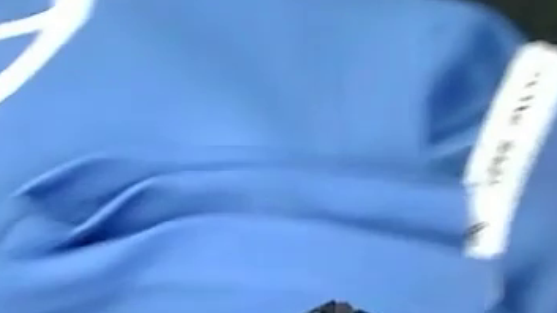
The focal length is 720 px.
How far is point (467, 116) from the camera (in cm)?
16.3
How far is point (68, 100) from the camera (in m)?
0.162
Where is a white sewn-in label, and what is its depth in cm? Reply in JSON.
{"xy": [518, 150], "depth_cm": 16.3}
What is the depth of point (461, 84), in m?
0.161
